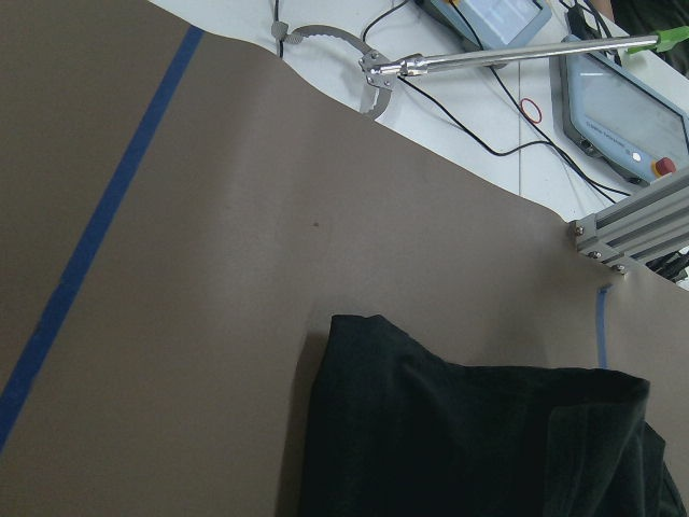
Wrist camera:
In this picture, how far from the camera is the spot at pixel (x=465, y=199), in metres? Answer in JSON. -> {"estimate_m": 0.419}
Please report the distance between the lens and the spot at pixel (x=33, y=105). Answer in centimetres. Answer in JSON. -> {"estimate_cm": 27.9}
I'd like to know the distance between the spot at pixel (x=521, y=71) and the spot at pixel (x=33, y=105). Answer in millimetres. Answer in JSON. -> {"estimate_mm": 673}
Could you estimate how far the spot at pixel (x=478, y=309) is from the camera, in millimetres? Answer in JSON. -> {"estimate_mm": 381}
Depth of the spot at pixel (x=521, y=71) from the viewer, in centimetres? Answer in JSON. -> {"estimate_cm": 75.0}
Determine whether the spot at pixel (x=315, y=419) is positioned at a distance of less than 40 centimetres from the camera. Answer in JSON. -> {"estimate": true}
